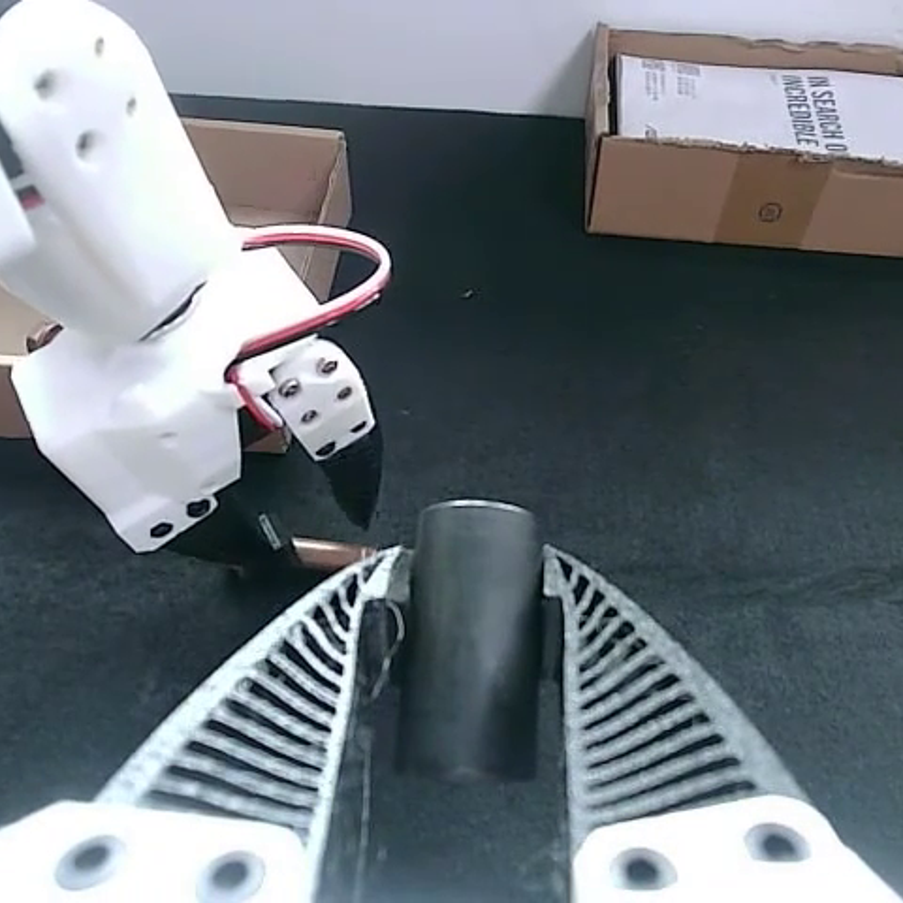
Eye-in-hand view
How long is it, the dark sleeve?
I'd put the dark sleeve at 3.9 cm.

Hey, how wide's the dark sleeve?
About 2.0 cm across.

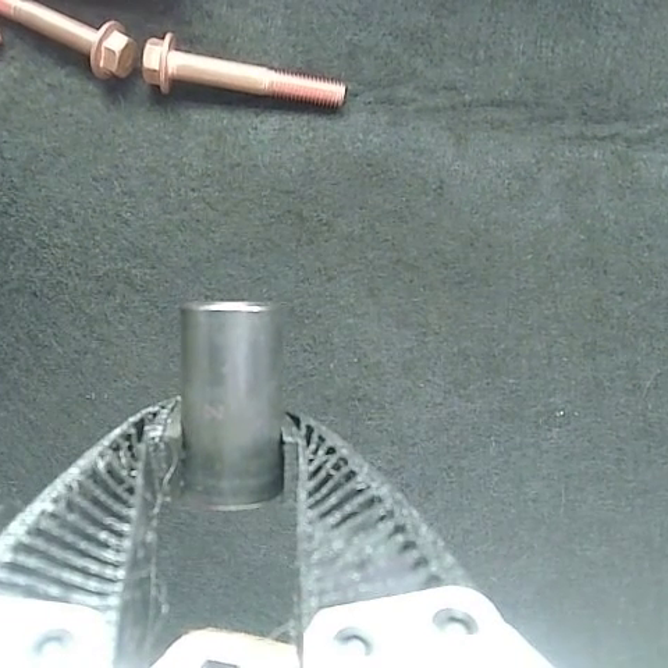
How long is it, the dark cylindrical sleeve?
I'd put the dark cylindrical sleeve at 3.8 cm.

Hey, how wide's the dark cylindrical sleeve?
About 1.8 cm across.

